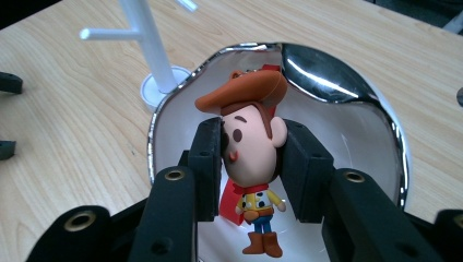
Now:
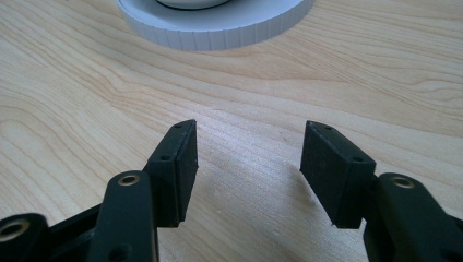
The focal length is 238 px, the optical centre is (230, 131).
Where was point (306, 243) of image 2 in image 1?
out of view
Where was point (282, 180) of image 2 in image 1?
out of view
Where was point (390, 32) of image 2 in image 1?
out of view
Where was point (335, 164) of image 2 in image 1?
on the gripper
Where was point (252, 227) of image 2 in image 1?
out of view
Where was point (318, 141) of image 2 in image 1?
on the gripper
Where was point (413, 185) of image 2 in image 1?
on the gripper
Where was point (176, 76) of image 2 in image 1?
out of view
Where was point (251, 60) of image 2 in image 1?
out of view
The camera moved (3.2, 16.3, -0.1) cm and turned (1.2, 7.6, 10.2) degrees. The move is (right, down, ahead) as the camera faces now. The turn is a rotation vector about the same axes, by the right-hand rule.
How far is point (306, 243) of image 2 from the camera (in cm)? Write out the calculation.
Same point in image 1: out of view, so can't triangulate
Estimated depth ≈ 9.7 cm
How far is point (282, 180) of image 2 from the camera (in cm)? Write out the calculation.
Same point in image 1: out of view, so can't triangulate
Estimated depth ≈ 11.2 cm
